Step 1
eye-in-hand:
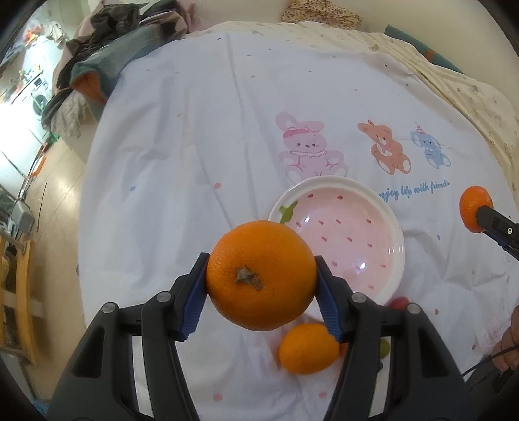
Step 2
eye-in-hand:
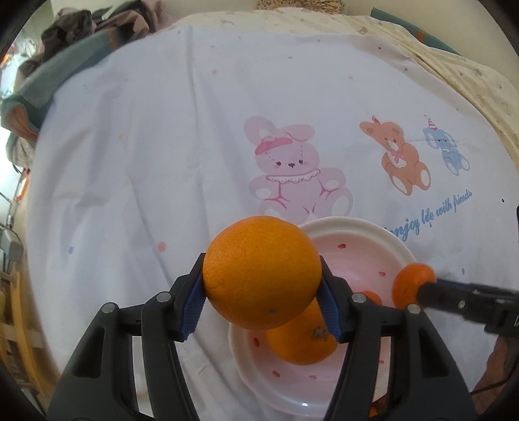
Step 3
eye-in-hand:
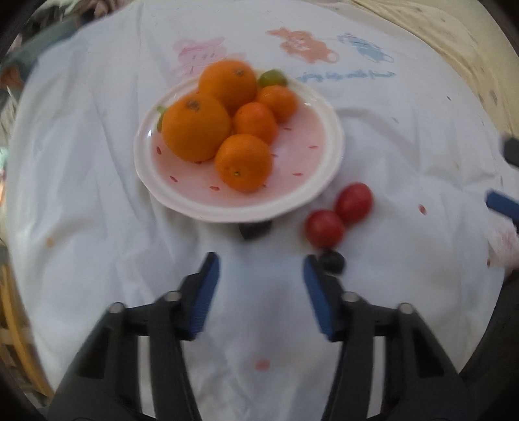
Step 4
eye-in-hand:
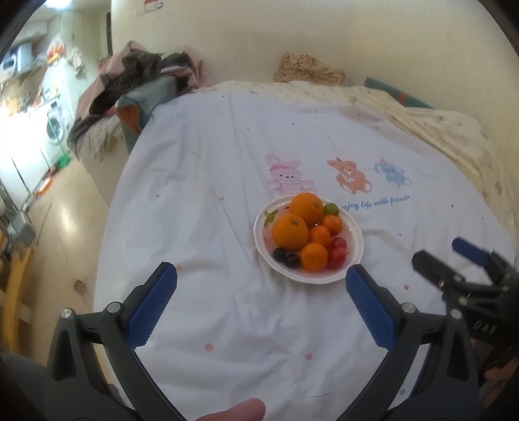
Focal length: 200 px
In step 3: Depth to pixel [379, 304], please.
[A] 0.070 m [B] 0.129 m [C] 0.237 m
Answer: [B]
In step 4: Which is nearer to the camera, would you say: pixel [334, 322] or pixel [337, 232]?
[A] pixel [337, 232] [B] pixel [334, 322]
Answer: [B]
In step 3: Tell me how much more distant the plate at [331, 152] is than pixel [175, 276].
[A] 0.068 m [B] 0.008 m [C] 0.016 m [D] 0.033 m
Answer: [D]
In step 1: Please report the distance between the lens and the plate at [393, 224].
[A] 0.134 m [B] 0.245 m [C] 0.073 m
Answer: [B]
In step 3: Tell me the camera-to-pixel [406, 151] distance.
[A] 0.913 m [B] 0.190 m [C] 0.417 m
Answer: [B]
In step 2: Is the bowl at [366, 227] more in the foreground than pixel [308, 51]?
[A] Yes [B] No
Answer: [A]
